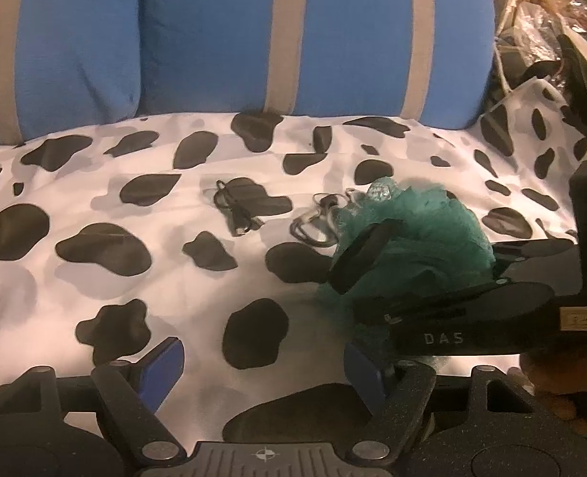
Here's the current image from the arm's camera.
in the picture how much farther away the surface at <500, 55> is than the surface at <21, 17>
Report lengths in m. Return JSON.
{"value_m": 0.245}

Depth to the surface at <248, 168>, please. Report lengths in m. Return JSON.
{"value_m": 0.395}

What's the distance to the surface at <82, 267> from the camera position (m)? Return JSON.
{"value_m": 0.255}

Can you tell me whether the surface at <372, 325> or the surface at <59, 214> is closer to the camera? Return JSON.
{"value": "surface at <372, 325>"}

